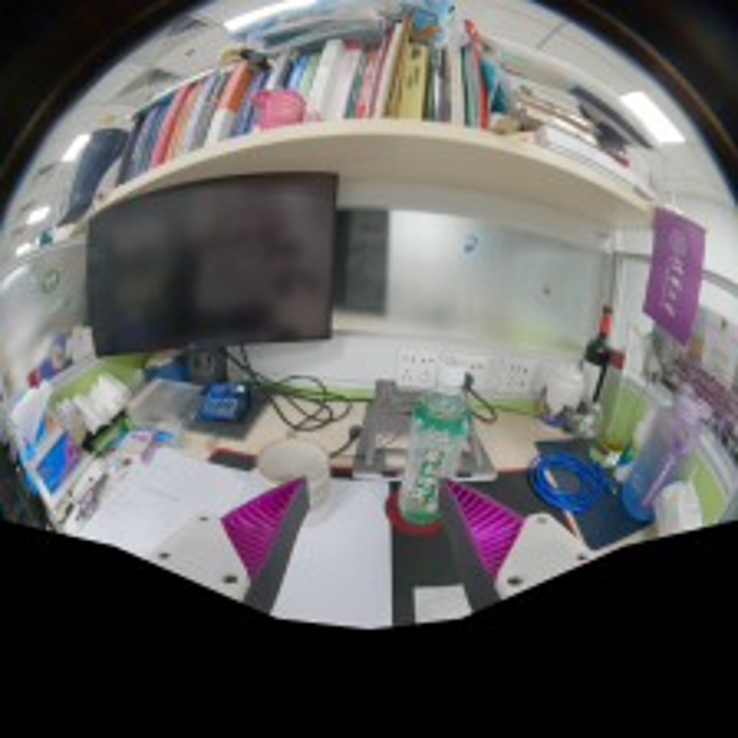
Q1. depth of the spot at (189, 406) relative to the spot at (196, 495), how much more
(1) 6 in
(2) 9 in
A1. (1) 6 in

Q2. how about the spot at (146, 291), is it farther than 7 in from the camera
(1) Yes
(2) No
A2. (1) Yes

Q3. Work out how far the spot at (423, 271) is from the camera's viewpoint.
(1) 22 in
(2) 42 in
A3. (1) 22 in

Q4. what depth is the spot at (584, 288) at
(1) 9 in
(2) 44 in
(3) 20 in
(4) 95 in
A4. (3) 20 in

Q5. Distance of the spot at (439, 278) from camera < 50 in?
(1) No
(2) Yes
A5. (2) Yes

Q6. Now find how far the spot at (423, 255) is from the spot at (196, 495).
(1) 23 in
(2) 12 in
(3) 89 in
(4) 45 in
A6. (1) 23 in

